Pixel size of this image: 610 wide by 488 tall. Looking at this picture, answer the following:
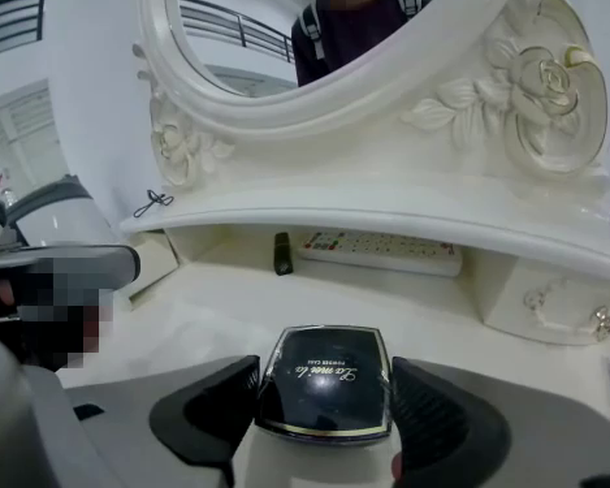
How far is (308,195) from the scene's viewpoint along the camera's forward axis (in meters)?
0.157

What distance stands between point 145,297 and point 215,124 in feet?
0.885

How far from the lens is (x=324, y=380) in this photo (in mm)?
75

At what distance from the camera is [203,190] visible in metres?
0.324

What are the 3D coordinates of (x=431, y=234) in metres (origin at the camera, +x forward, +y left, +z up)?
(0.093, -0.067, 0.006)

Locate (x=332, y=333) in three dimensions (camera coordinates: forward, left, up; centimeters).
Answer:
(9.5, -1.4, -4.7)

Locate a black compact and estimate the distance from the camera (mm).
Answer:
[327,379], 75 mm

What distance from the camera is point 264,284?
0.729 ft

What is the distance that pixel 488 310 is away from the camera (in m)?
0.110

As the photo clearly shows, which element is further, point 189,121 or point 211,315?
point 189,121

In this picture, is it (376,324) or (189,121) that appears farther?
(189,121)

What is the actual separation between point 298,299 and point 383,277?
89 mm

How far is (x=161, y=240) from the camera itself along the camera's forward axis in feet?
0.904

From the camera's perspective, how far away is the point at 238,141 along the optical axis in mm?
253

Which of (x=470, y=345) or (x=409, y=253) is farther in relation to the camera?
(x=409, y=253)

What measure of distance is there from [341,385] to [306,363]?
0.019 meters

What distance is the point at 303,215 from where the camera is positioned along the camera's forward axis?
0.135 m

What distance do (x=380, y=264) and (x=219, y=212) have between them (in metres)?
0.169
